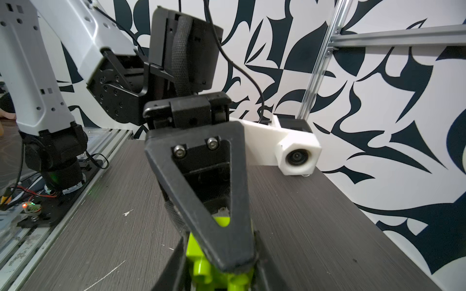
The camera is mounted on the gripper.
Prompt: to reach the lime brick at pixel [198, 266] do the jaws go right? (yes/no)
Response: no

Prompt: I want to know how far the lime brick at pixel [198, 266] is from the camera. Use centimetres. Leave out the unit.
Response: 6.9

